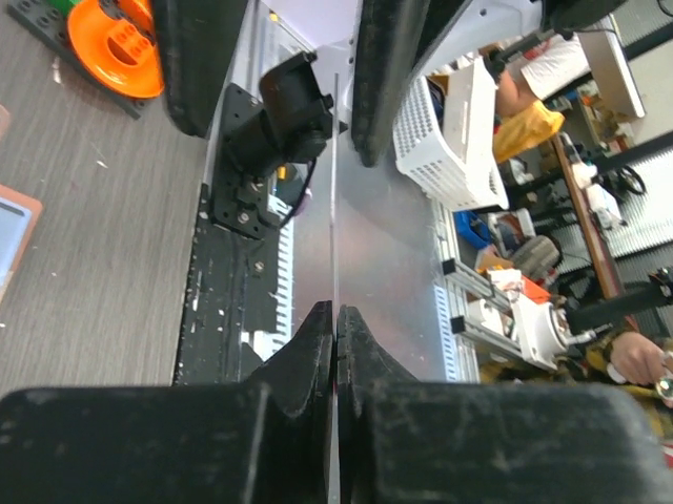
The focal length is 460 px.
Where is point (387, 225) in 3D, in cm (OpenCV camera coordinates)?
(8.5, -4.5, 75.9)

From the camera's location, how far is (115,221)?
0.391 m

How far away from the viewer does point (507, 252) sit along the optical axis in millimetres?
3616

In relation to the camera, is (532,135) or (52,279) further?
(532,135)

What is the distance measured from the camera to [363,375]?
8.3cm

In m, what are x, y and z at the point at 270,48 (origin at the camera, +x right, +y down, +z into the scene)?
(-0.096, -0.298, 0.665)

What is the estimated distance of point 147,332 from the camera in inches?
14.91

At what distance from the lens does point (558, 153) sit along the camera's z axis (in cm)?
294.0

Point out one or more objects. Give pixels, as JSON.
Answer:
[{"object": "card", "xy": [333, 190]}]

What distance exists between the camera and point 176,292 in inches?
16.23

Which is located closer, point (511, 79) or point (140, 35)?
point (140, 35)

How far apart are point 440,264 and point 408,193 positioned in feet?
0.481

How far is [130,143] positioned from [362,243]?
13.89 inches

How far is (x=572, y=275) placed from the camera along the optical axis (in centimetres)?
347.2

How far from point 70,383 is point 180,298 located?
0.113 m

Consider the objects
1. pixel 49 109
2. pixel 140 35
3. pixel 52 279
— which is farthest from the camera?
pixel 140 35

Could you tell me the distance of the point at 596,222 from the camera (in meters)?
2.863

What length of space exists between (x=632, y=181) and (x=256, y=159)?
4.098 m
